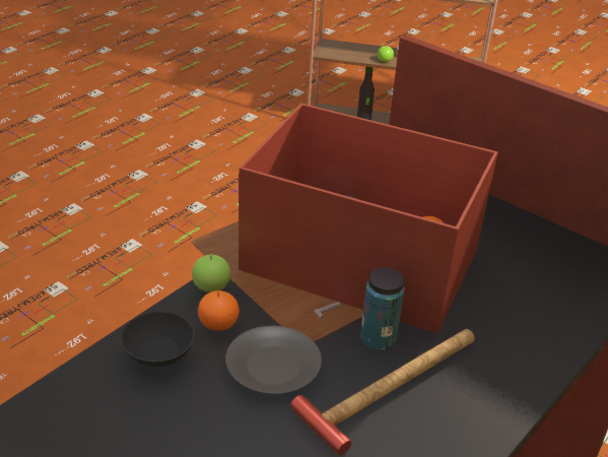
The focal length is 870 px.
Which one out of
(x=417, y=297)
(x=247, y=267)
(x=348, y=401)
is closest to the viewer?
(x=348, y=401)

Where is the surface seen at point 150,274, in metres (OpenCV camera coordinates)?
(-0.489, 0.147, 2.752)

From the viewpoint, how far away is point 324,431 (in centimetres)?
125.9

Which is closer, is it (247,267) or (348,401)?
(348,401)

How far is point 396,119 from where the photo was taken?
1907 millimetres

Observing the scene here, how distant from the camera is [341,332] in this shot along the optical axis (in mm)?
1465

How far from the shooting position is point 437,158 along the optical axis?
1590mm

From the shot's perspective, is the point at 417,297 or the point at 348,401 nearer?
the point at 348,401

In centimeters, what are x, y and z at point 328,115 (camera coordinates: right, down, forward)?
(4.6, -21.3, 163.6)

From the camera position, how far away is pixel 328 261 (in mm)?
1487

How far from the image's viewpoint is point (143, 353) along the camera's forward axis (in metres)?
1.394

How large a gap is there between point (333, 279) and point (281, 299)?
100mm

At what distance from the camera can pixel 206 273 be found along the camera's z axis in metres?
1.492

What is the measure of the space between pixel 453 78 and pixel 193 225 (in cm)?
141.9

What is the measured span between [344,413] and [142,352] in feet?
1.142

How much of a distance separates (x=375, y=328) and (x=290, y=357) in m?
0.145

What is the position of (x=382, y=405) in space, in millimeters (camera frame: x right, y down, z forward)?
(121, 274, 1336)

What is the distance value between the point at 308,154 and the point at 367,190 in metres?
0.137

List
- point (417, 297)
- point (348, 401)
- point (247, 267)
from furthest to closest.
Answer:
point (247, 267) > point (417, 297) > point (348, 401)

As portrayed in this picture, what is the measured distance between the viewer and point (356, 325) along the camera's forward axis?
1.481m

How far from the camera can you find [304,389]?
53.33 inches

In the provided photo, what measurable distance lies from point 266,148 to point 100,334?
1.203m
